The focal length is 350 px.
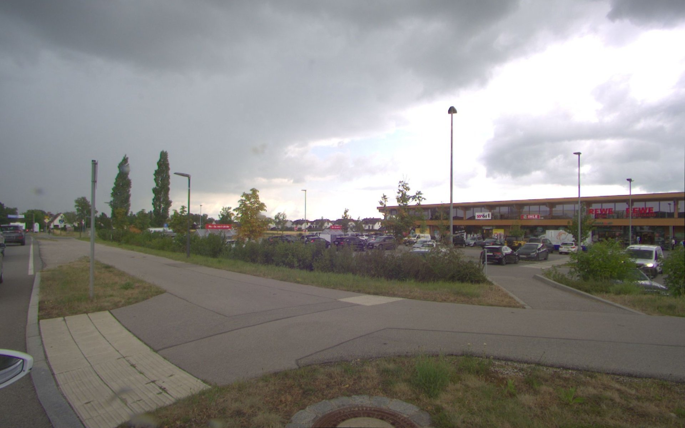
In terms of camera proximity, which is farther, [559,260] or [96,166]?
[559,260]

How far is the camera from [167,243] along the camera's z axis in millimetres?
31226

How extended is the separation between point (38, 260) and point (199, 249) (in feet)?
31.3

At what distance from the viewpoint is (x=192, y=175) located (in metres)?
17.2

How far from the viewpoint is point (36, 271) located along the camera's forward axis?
11383 mm

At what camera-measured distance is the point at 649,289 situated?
9083mm

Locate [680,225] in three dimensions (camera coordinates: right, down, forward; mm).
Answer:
(44598, 586, 46277)

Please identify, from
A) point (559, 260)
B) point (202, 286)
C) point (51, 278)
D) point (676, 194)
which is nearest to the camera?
point (202, 286)

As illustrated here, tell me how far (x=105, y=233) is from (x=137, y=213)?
13.4 meters

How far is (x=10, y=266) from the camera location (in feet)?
41.4

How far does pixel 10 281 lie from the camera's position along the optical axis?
926 centimetres

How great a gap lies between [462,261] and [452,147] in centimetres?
825

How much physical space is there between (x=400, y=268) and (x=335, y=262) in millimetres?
2985

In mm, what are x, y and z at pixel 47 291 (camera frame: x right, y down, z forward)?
(-6118, 1423, 7267)

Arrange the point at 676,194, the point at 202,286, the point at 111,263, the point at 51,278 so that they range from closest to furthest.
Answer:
1. the point at 202,286
2. the point at 51,278
3. the point at 111,263
4. the point at 676,194

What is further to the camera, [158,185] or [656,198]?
[158,185]

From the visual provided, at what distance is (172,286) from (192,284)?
1.79ft

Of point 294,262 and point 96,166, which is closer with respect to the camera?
point 96,166

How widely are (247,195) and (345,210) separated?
23080mm

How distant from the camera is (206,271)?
12099 millimetres

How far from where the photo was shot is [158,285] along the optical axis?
822 cm

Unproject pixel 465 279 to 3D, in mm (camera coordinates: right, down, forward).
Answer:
(3506, 1629, 10061)

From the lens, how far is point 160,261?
1543 centimetres
